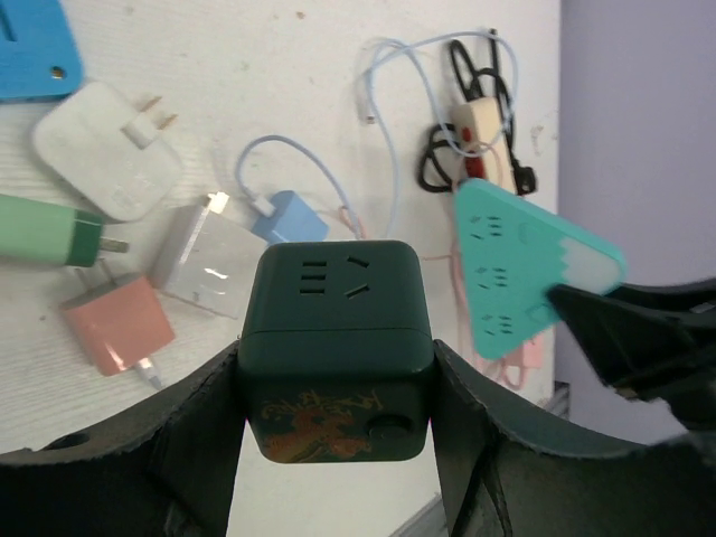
**Which of the dark green adapter seen at column 337, row 368 or the teal power strip seen at column 520, row 251 is the shorter distance from the camera?**
The dark green adapter.

**Width across the dark green adapter seen at column 337, row 368, please. [centimetres]**
5.2 centimeters.

**Camera distance of the pale green USB plug seen at column 40, row 232 in centimetres?**
19.0 centimeters.

